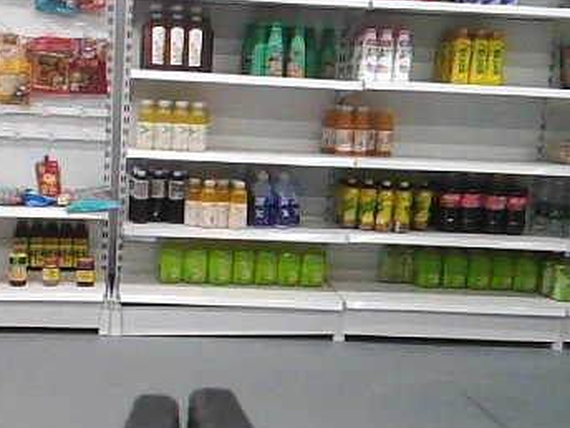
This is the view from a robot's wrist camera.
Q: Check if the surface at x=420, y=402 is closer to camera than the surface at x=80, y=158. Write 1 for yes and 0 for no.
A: 1
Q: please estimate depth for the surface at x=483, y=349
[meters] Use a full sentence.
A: The surface at x=483, y=349 sits 3.18 m from the camera.
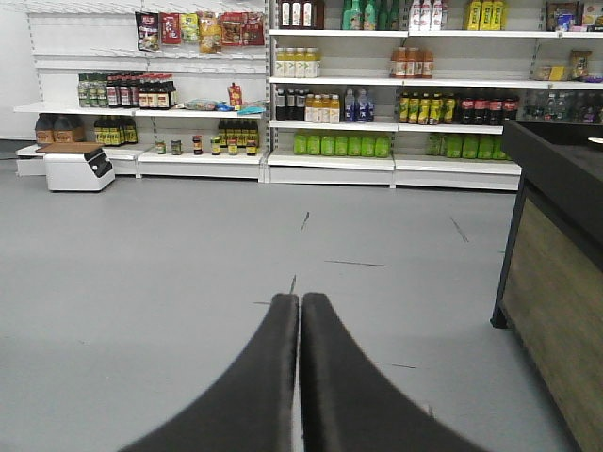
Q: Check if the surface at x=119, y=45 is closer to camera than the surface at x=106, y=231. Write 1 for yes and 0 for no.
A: 0
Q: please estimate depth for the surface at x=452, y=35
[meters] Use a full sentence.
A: The surface at x=452, y=35 sits 2.88 m from the camera.
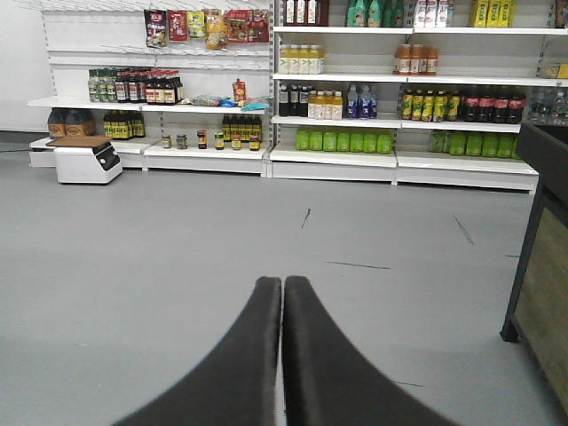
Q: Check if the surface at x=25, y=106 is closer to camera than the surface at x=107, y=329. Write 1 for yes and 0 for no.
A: 0
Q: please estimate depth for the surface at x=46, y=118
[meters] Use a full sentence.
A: The surface at x=46, y=118 sits 3.72 m from the camera.
